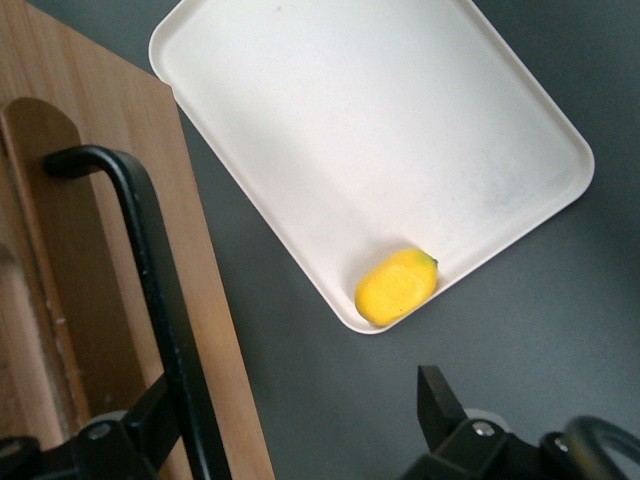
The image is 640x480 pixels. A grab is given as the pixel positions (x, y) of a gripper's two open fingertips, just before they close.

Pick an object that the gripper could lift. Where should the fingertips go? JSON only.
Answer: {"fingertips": [[372, 252], [419, 312]]}

